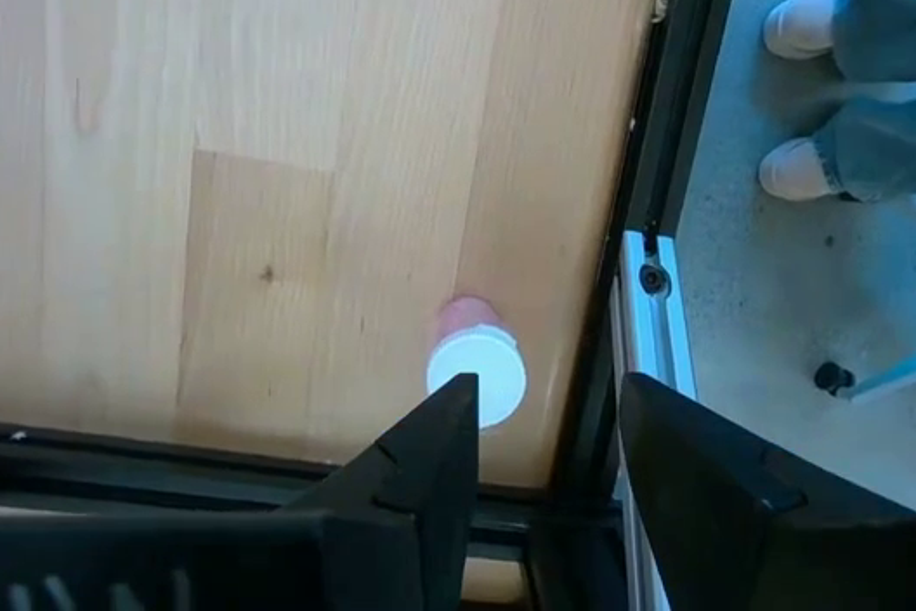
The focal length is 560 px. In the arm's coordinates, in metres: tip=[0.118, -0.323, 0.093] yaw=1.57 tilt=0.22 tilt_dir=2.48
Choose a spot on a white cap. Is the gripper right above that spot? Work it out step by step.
White cap: pixel (479, 349)
Going straight down, the gripper lands at: (512, 348)
Offset right in the picture: about -0.009 m
Offset up in the picture: about 0.000 m
Picture right, in the arm's axes = (cos(yaw), sin(yaw)) = (cos(1.57), sin(1.57)) = (0.001, 1.000)
Picture up, in the arm's axes = (-sin(yaw), cos(yaw)) = (-1.000, 0.001)
Move = offset right * picture right + offset up * picture up = -0.009 * (0.001, 1.000) + 0.000 * (-1.000, 0.001) = (0.000, -0.009) m
New position = tip + move = (0.118, -0.323) + (0.000, -0.009) = (0.118, -0.332) m
Length of the move = sqrt(0.000^2 + (-0.009)^2) = 0.009 m
Lined up (within 0.02 m)? 0.009 < 0.02, so yes
